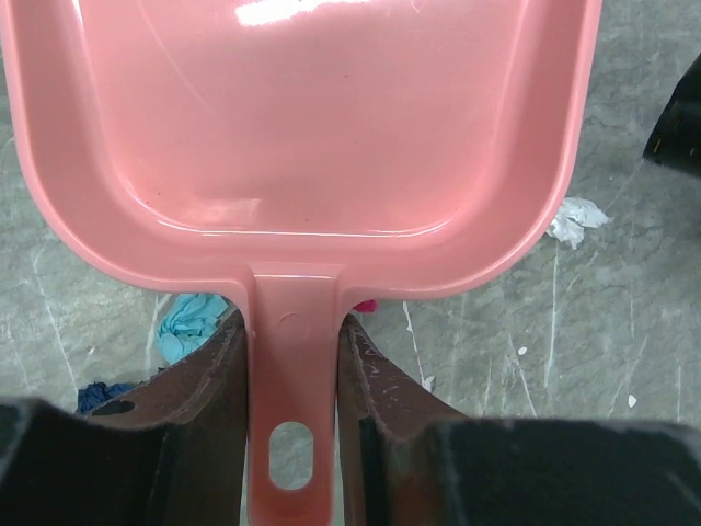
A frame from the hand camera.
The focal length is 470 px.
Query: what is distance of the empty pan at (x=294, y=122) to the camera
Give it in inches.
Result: 5.4 in
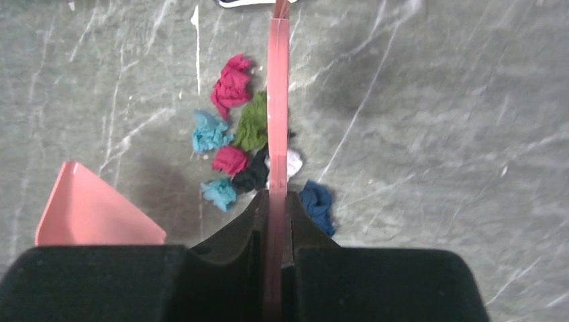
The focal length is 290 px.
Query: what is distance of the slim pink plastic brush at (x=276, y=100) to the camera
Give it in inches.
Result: 5.5 in
